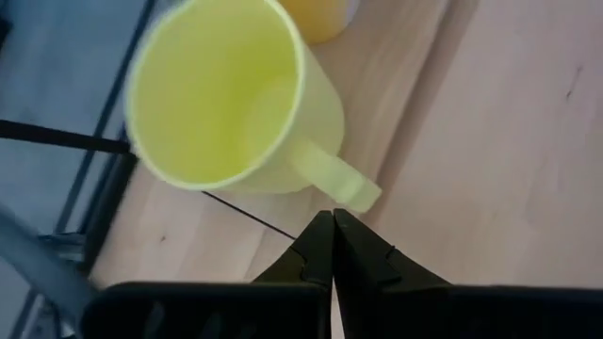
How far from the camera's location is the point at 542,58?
0.668 ft

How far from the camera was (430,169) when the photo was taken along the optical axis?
0.218 meters

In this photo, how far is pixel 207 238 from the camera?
27.2cm

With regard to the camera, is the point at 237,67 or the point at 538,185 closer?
the point at 237,67

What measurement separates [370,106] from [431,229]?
9.6 centimetres

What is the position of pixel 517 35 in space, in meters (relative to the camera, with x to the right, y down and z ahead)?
(0.149, -0.096, 0.210)

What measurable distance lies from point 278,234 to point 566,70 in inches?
9.15

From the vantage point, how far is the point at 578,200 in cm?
18.7

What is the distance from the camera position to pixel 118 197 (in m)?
0.310

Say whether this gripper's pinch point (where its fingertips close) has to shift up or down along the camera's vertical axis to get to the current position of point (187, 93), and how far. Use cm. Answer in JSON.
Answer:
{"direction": "up", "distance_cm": 6.1}

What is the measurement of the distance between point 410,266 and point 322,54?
176 millimetres

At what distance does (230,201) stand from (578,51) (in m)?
0.255

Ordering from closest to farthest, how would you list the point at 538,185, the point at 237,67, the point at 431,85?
the point at 237,67 → the point at 538,185 → the point at 431,85

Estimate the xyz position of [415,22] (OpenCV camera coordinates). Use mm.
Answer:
(70, -95, 191)

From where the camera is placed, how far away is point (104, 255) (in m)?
0.311

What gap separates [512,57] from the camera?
0.210m

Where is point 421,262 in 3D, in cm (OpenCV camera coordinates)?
(8.2, 6.3, 21.2)

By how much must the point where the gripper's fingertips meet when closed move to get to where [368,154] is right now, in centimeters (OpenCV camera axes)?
(3.0, -3.0, 8.1)

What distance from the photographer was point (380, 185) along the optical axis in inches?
8.97

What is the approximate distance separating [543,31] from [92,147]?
33.0cm

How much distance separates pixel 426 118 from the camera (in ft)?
0.733

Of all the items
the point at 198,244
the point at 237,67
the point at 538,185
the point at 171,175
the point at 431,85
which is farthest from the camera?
the point at 198,244

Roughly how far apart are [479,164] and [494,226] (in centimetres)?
4.3

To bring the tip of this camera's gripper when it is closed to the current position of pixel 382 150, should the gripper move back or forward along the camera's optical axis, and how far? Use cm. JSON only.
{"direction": "forward", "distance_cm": 7.8}

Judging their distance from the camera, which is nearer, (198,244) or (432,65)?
(432,65)

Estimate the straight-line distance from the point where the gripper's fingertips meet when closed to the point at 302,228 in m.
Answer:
0.092
